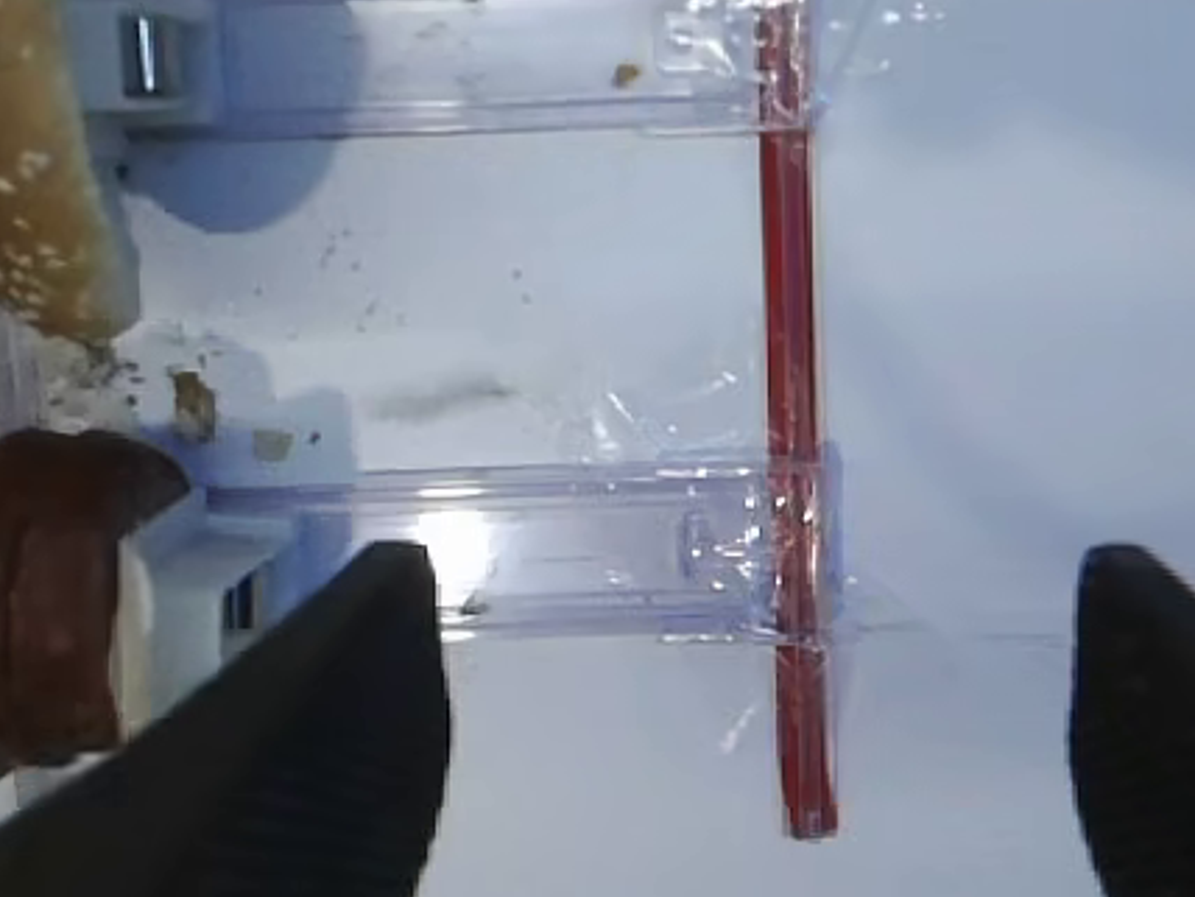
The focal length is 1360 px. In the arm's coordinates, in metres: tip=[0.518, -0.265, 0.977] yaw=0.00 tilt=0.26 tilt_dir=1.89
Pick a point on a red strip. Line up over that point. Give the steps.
Red strip: pixel (783, 202)
Where the gripper would land: (821, 327)
Offset right in the picture ≈ -0.009 m
Offset up in the picture ≈ 0.026 m
Picture right, in the arm's axes = (cos(yaw), sin(yaw)) = (cos(0.00), sin(0.00)) = (1.000, 0.000)
Picture up, in the arm's axes = (-sin(yaw), cos(yaw)) = (0.000, 1.000)
Move = offset right × picture right + offset up × picture up = -0.009 × (1.000, 0.000) + 0.026 × (0.000, 1.000) = (-0.009, 0.026) m
Target = tip + move = (0.518, -0.265) + (-0.009, 0.026) = (0.509, -0.239) m
Length of the move = √((-0.009)² + 0.026²) = 0.028 m
Lined up before the move (within 0.02 m)? 0.028 ≥ 0.02, so no
